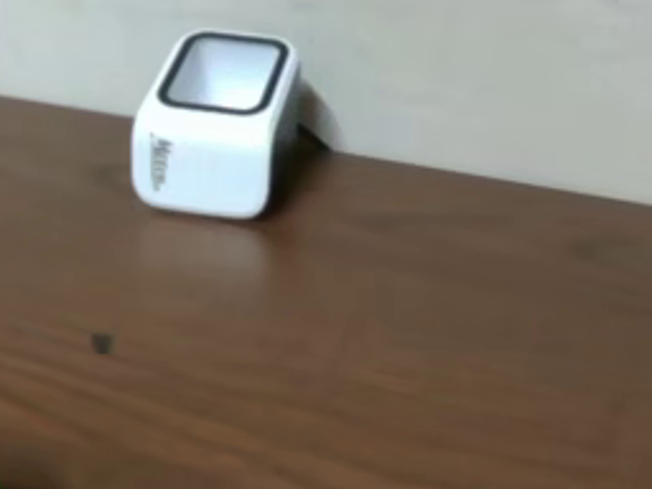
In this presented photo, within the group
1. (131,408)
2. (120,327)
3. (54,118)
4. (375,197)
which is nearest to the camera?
(131,408)

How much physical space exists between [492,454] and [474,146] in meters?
0.298

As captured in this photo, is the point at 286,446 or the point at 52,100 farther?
the point at 52,100

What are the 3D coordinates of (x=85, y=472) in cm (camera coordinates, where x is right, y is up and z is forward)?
(-9.5, -9.1, 33.5)

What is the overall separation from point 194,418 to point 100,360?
0.210 feet

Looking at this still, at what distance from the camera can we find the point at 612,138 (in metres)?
0.559

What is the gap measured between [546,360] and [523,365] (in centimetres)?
1.4

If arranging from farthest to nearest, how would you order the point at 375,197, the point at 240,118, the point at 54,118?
1. the point at 54,118
2. the point at 375,197
3. the point at 240,118

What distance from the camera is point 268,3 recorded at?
1.961 feet

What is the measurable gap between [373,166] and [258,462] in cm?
31.0

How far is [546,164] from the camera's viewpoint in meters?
0.583

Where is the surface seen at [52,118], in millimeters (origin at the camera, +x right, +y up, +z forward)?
(-209, 97, 666)

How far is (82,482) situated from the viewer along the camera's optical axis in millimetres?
329

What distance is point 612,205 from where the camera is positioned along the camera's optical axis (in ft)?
1.871

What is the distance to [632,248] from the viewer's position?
1.687 feet

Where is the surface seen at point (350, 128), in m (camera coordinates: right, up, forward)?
(0.020, 0.085, 0.620)

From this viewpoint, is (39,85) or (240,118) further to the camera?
(39,85)

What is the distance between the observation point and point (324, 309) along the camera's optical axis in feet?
1.450

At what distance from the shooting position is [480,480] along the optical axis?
33.4 centimetres

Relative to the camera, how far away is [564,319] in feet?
1.444

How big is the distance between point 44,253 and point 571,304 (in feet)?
0.981

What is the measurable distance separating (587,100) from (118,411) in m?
0.369

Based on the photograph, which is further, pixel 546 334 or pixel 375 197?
pixel 375 197
